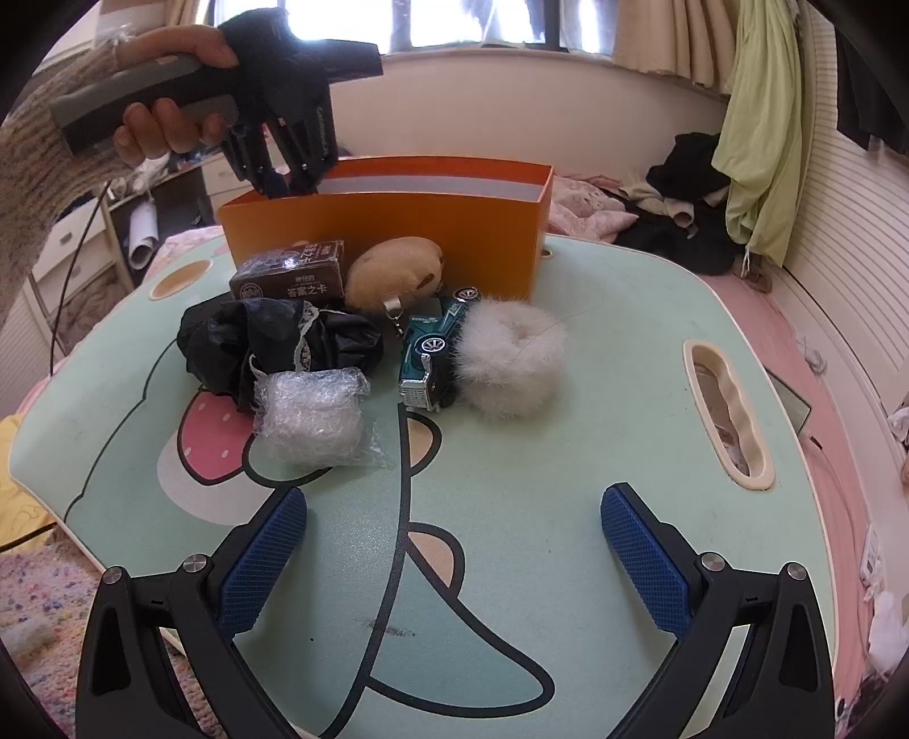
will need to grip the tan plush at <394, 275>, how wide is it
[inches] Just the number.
1.9
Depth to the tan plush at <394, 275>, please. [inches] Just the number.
6.1
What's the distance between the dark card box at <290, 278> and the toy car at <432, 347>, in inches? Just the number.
3.4
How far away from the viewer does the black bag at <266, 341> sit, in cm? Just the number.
13.2
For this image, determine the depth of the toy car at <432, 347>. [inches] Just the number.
5.5
